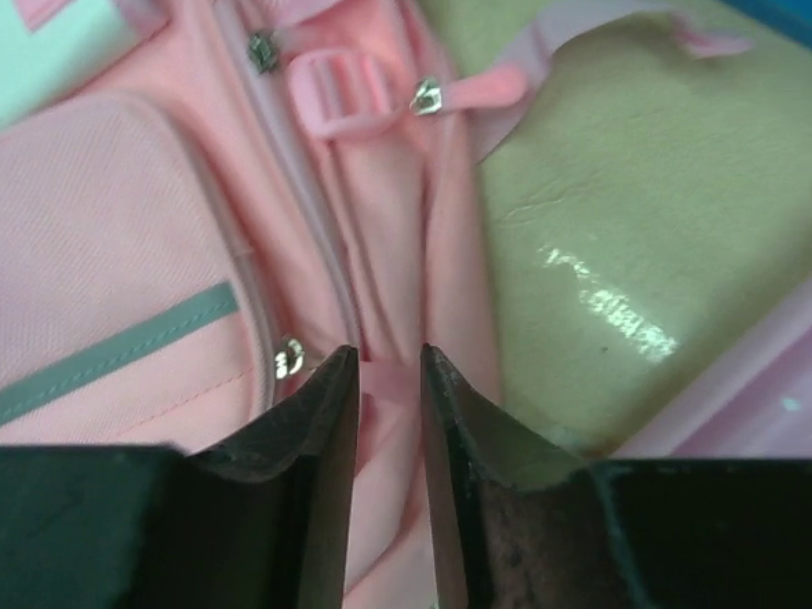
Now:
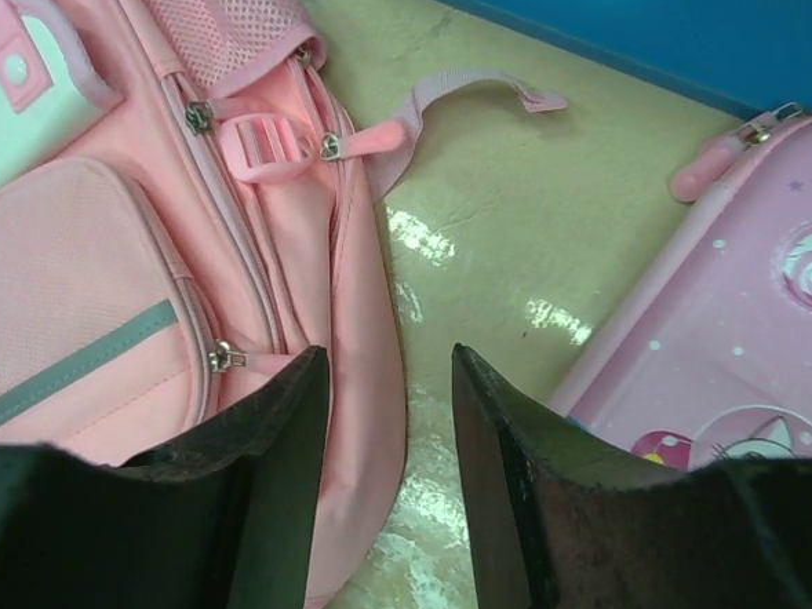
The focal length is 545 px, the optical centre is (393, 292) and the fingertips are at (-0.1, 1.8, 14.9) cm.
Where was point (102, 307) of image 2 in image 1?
[138, 286]
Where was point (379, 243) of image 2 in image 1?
[481, 225]
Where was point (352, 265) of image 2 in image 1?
[448, 251]
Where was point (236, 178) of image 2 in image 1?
[309, 132]
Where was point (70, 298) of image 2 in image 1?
[96, 270]
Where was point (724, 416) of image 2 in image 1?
out of view
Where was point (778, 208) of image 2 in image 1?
out of view
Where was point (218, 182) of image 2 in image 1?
[287, 135]
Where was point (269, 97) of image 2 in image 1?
[351, 26]
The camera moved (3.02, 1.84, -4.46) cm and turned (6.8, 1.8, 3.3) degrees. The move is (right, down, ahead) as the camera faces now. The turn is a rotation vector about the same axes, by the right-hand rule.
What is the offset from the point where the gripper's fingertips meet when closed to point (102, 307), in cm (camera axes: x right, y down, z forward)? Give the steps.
In image 1: (138, 286)
Lens distortion: small
Corrected for the turn = (138, 286) rotated by (-6.8, -1.8, -3.3) degrees = (117, 367)
Shift in y = 367 − 307 = 60 px
Pixels from centre = 367 − 292 = 75 px
Depth = (focal length × move down − pixels from centre × move ahead) ÷ shift = (545 × 1.84 − 75 × (-4.46)) ÷ 60 = (1002.8 − (-334.5)) ÷ 60 = 1337.3 ÷ 60 = 22.3 cm
Right of the camera = (x − centre x) × depth ÷ focal length = (102 − 393) × 22.3 ÷ 545 = -11.9 cm
Down from the camera = (y − centre y) × depth ÷ focal length = (307 − 292) × 22.3 ÷ 545 = 0.6 cm
From the fingertips = (right, down, depth) − fingertips = (-11.9, 0.6, 22.3) − (-0.1, 1.8, 14.9) = (-11.8, -1.2, 7.4) cm
Between the fingers? no
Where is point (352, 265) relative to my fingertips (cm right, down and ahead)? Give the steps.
In image 1: (448, 251)
Lens distortion: small
Corrected for the turn = (448, 251) rotated by (-6.8, -1.8, -3.3) degrees = (430, 313)
Shift in x = 430 − 352 = 78 px
Pixels from centre = 430 − 393 = 37 px
Depth = (focal length × move right − pixels from centre × move ahead) ÷ shift = (545 × 3.02 − 37 × (-4.46)) ÷ 78 = (1645.9 − (-165.02)) ÷ 78 = 1810.92 ÷ 78 = 23.2 cm
Right of the camera = (x − centre x) × depth ÷ focal length = (352 − 393) × 23.2 ÷ 545 = -1.7 cm
Down from the camera = (y − centre y) × depth ÷ focal length = (265 − 292) × 23.2 ÷ 545 = -1.1 cm
From the fingertips = (right, down, depth) − fingertips = (-1.7, -1.1, 23.2) − (-0.1, 1.8, 14.9) = (-1.6, -2.9, 8.3) cm
Between the fingers? no
